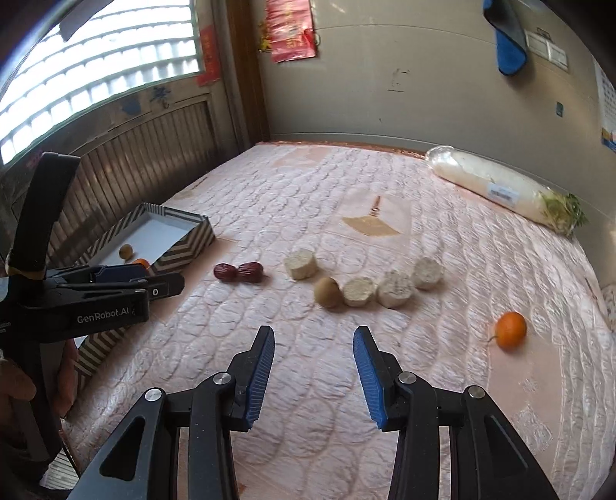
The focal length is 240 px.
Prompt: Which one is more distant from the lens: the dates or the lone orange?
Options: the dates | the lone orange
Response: the dates

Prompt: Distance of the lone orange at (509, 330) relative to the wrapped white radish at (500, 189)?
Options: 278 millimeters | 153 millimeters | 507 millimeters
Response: 278 millimeters

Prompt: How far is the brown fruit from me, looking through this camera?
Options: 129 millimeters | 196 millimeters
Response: 196 millimeters

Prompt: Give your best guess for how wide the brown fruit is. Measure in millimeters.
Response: 22 millimeters

